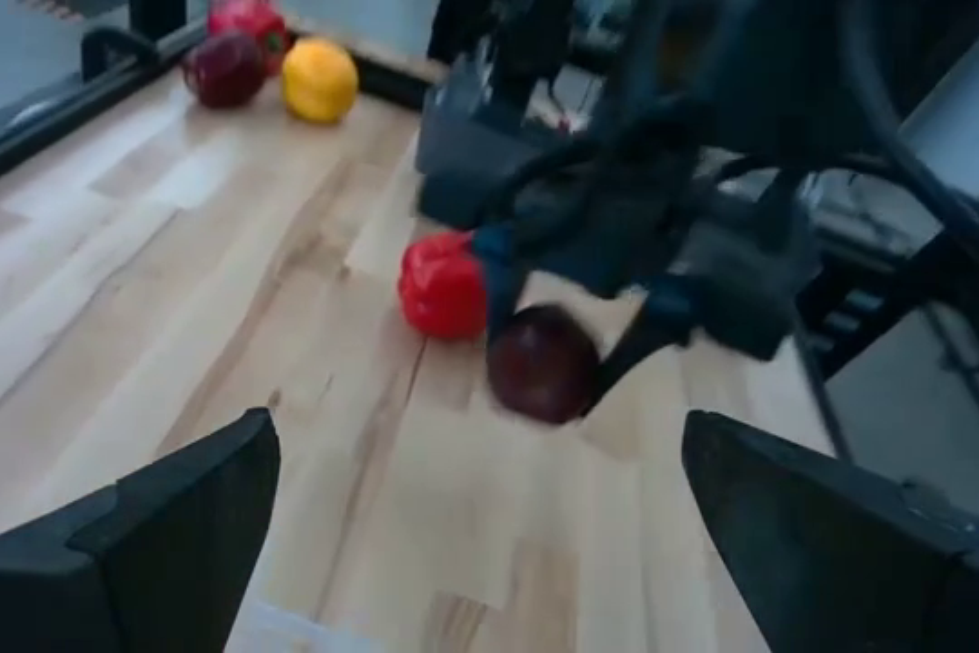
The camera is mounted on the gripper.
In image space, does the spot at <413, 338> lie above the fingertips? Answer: yes
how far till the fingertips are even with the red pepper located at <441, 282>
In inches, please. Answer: 12.6 in
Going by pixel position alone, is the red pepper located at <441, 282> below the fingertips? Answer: no
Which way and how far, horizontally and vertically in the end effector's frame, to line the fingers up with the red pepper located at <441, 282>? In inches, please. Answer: left: 0.2 in, then down: 2.2 in
